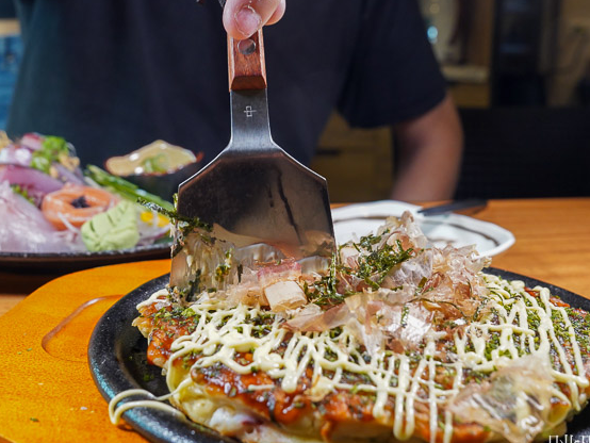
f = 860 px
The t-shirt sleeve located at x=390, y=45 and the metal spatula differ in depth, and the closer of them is the metal spatula.
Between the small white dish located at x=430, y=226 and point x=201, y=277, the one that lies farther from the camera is the small white dish located at x=430, y=226.
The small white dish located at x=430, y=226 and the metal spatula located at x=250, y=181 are 23.6 centimetres apart.
